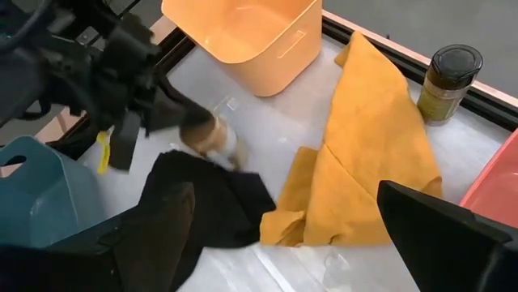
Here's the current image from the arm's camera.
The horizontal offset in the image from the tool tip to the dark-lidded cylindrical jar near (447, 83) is 182 millimeters to the right.
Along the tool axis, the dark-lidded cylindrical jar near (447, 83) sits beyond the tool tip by 182 millimeters.
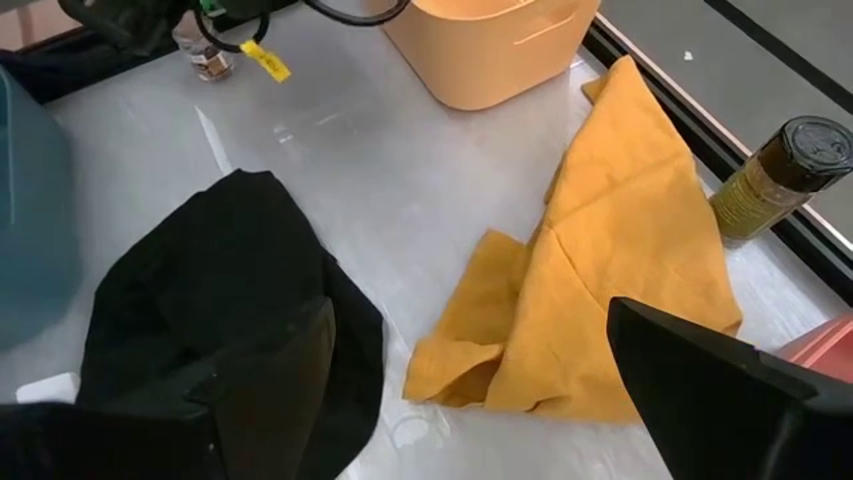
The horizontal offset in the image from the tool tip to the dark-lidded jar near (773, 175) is 204 millimeters to the right.
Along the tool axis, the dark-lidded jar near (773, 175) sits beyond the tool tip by 173 millimeters.
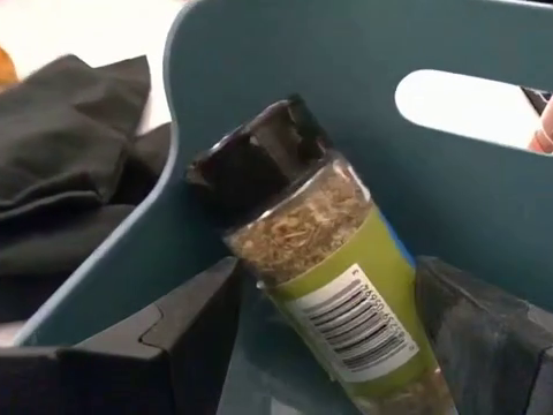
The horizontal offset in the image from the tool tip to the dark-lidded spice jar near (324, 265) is 3 millimeters to the left.
